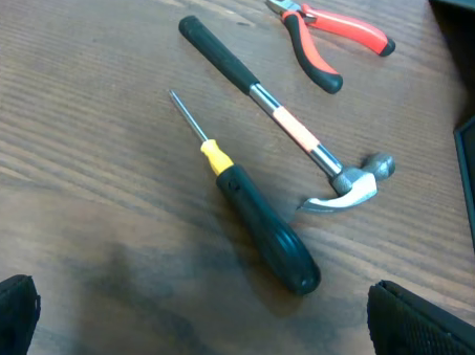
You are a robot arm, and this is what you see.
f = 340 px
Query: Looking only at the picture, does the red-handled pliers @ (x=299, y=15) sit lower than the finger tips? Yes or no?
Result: No
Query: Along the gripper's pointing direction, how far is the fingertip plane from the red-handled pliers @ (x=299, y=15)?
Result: ~229 mm
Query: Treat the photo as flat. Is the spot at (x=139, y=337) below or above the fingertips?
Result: Below
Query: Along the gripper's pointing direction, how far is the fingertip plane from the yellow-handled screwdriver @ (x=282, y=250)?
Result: ~65 mm
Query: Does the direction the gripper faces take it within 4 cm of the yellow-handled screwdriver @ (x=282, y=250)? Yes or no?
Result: No
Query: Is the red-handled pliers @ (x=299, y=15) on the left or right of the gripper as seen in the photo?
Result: Right
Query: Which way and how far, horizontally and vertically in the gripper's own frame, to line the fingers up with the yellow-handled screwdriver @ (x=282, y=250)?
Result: Right by 39 mm, down by 35 mm
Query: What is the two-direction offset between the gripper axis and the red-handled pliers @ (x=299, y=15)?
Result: Right by 75 mm, up by 70 mm
